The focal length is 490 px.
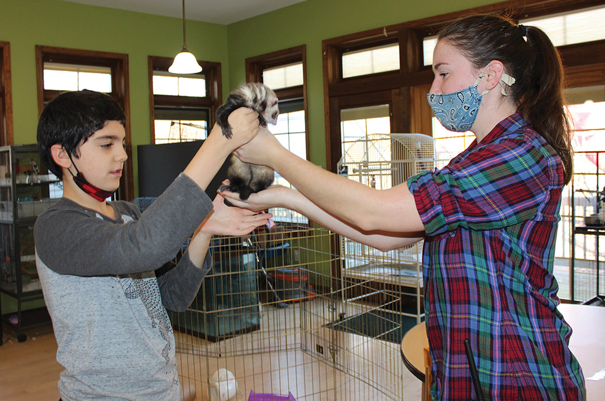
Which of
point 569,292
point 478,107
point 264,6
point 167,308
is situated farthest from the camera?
point 264,6

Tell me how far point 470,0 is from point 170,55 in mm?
3524

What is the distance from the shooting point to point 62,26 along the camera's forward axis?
17.3 ft

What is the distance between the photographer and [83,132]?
46.5 inches

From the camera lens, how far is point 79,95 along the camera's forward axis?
122 cm

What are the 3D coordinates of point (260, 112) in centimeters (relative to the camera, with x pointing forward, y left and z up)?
(111, 9, 20)

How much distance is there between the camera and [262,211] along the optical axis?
1501 millimetres

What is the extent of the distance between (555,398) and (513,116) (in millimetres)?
578

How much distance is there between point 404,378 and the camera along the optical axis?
3346 mm

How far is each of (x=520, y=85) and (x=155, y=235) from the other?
0.84 m

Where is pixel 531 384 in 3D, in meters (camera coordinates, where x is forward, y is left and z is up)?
(0.97, -0.45, -0.36)

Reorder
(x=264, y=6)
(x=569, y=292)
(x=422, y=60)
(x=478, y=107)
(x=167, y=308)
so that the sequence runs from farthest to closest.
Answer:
(x=264, y=6) > (x=422, y=60) > (x=569, y=292) > (x=167, y=308) > (x=478, y=107)

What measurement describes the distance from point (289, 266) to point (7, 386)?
2.28m

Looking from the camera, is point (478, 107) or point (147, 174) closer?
point (478, 107)

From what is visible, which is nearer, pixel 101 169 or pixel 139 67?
pixel 101 169

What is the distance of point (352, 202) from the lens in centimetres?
99

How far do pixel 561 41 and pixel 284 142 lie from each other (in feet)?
10.5

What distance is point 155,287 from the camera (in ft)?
4.30

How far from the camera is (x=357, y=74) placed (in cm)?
544

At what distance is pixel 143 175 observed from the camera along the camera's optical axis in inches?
222

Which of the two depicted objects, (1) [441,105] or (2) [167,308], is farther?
(2) [167,308]

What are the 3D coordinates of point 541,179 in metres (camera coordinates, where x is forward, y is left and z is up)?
(0.95, -0.46, 0.04)

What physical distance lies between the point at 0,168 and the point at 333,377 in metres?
3.67
